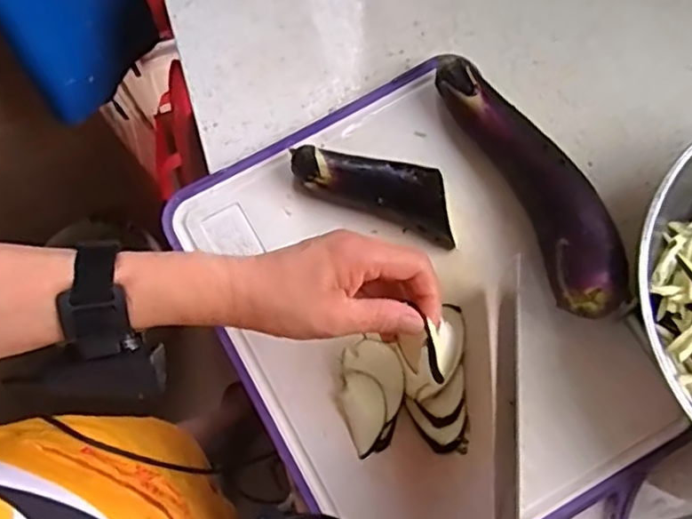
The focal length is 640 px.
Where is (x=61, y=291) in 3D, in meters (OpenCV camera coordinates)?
(-0.154, 0.018, 0.344)

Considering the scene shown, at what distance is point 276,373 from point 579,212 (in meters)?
0.27

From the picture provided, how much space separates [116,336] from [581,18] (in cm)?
49.5

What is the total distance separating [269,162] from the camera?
55.3 centimetres

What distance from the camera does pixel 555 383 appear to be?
1.699ft

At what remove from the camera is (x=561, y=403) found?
0.51 m

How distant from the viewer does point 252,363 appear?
0.51 metres

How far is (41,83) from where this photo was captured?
0.66 metres

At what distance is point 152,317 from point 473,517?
11.19 inches

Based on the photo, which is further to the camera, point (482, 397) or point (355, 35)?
point (355, 35)

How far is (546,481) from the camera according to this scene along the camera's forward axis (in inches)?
19.49

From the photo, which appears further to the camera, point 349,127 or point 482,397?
point 349,127

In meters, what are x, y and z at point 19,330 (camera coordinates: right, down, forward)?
(-0.174, 0.038, 0.341)

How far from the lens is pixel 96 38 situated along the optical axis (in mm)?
656

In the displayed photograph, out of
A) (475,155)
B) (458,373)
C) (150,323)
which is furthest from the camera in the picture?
(475,155)

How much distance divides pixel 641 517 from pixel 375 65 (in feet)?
1.43

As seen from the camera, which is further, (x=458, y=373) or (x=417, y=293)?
(x=458, y=373)

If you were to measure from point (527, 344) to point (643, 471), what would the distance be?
0.12 metres

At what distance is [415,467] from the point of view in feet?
1.63

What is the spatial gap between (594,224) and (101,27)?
51.0 cm

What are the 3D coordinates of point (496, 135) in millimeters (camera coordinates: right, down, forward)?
(121, -100, 520)

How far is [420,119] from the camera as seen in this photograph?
21.94 inches

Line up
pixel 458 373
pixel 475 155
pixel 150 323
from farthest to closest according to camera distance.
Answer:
pixel 475 155 > pixel 458 373 > pixel 150 323
